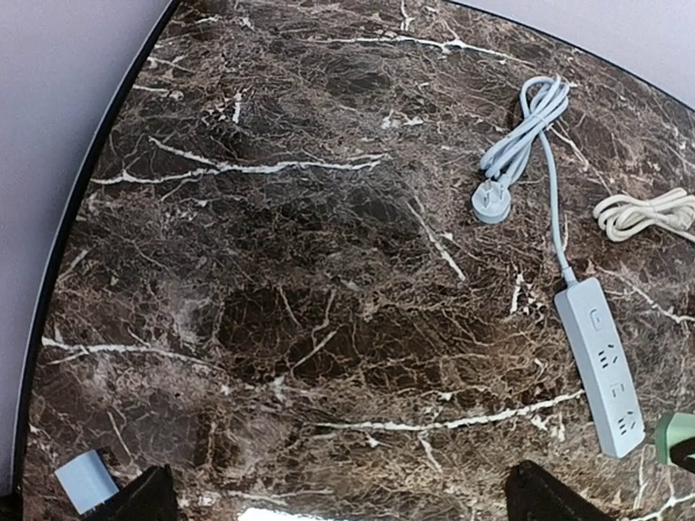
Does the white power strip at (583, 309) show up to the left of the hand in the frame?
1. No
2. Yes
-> 1. No
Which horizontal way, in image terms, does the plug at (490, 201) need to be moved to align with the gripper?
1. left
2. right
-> 1. left
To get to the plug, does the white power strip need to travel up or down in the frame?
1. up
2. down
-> 1. up
